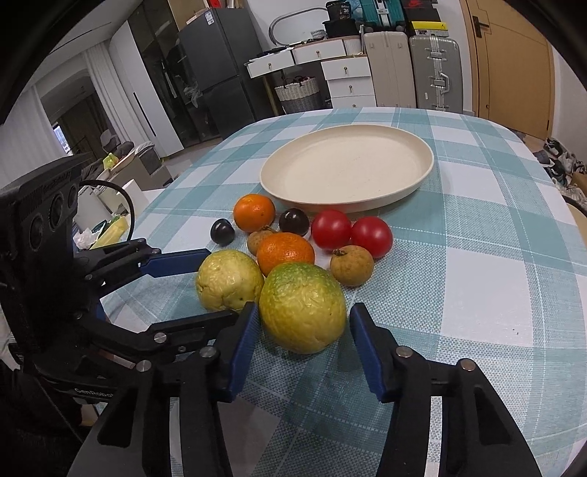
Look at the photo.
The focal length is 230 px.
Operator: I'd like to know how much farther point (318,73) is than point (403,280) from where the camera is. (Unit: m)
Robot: 1.35
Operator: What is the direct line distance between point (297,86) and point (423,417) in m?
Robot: 1.88
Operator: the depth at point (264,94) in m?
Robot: 1.67
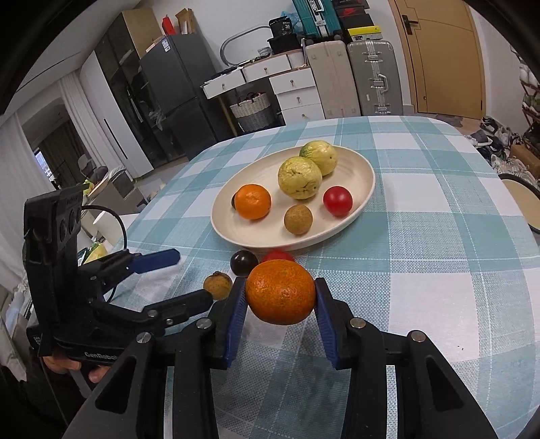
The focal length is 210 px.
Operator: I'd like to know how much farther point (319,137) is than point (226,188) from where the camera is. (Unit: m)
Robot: 0.09
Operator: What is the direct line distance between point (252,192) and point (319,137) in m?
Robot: 0.24
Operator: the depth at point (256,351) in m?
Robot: 0.14
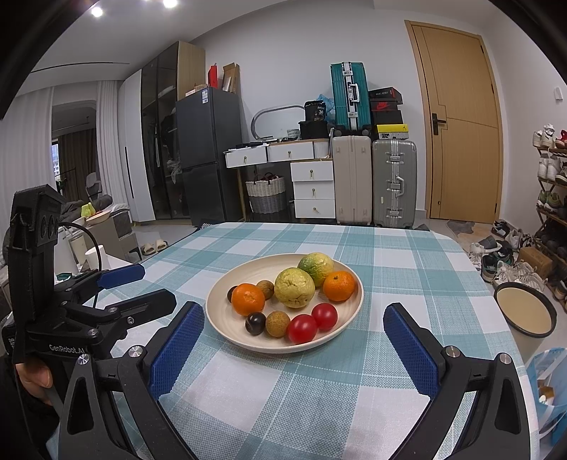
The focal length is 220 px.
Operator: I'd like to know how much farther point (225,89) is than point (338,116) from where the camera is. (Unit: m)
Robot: 0.51
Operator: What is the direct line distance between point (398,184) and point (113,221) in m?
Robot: 1.93
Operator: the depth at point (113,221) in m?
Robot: 1.01
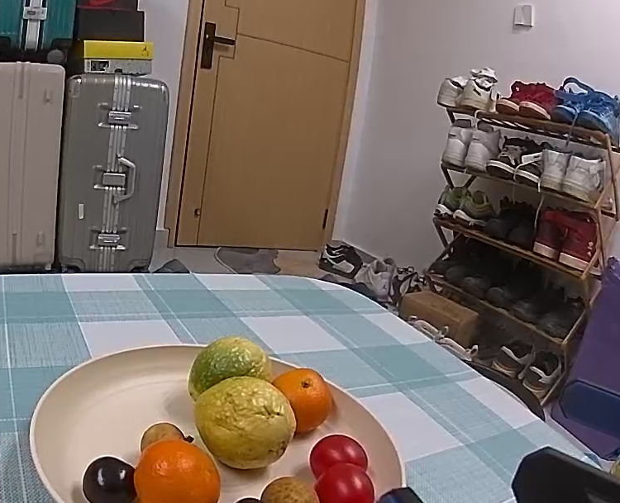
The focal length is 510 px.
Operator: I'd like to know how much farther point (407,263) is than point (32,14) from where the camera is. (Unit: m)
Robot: 1.09
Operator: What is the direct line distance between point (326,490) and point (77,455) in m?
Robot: 0.13
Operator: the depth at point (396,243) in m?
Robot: 2.48
